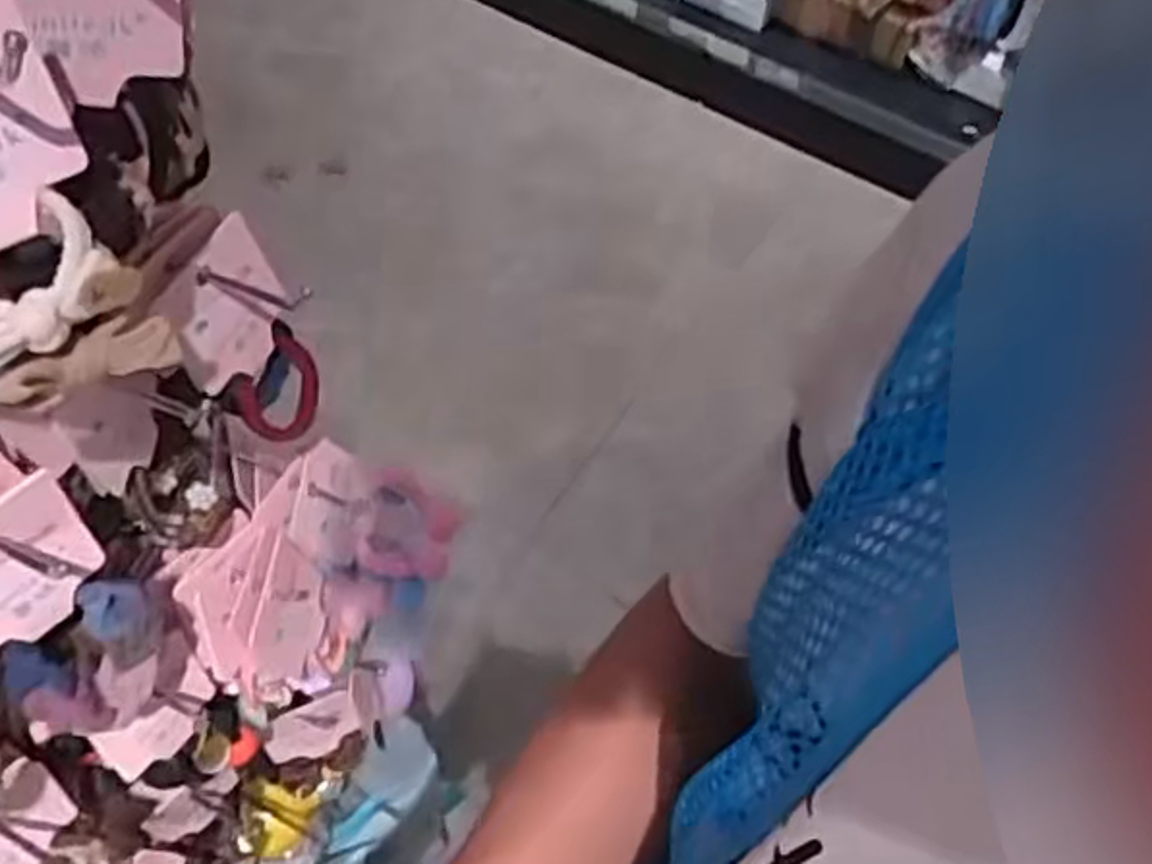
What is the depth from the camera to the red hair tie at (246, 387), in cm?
46.1
